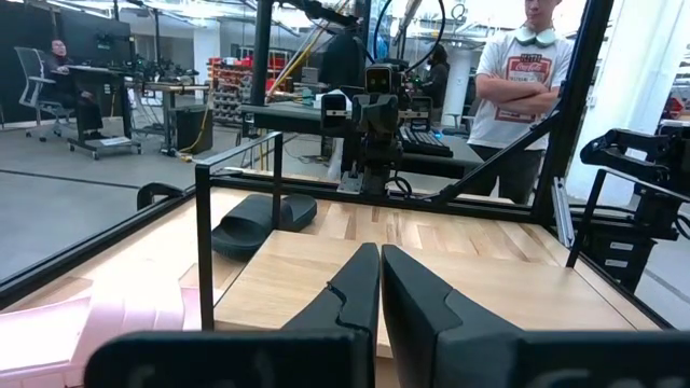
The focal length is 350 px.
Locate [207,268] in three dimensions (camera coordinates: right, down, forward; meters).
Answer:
(-0.118, 0.060, 0.291)

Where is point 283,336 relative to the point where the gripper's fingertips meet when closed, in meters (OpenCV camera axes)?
(-0.017, -0.005, -0.075)

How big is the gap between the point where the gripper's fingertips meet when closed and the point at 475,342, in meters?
0.06

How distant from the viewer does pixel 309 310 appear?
0.06 metres

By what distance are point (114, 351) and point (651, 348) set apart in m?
0.05

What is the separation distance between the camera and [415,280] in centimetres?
7.9

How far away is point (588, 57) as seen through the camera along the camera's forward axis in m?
0.68

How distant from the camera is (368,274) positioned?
82mm

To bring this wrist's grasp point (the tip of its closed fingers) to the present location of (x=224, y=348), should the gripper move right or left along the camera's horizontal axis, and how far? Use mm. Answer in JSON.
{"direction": "left", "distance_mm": 22}

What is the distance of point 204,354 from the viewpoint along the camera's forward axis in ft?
0.12

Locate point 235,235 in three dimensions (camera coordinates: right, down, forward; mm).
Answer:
(-193, 66, 598)

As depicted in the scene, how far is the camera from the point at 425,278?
0.08 m

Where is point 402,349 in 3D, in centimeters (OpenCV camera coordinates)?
(1.2, 3.5, 7.9)

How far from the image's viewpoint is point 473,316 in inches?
2.46

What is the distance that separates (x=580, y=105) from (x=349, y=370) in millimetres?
853

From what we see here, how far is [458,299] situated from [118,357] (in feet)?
0.19

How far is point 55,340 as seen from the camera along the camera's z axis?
0.989 ft

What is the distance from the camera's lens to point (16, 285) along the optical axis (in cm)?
44.2

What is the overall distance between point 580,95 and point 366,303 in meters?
0.82
